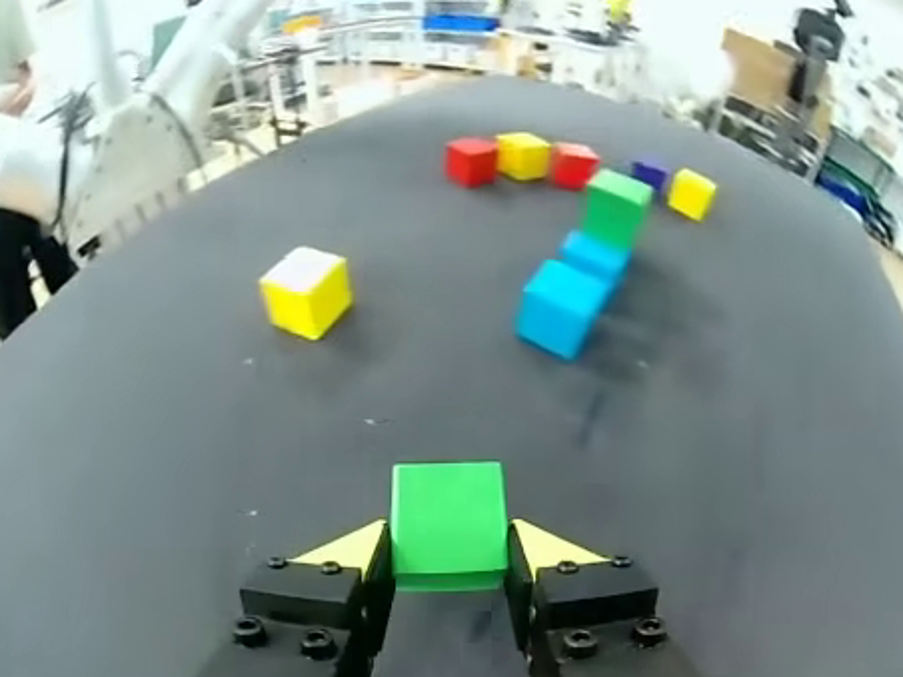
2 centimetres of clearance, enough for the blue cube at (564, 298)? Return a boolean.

false

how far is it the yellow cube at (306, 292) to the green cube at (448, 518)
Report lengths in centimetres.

Straight line: 12.1 centimetres.

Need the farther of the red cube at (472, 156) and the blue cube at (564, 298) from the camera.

That would be the red cube.

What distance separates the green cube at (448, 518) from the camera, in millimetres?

Maybe 101 millimetres.

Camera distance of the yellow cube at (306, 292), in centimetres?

I'd estimate 17.4 centimetres.

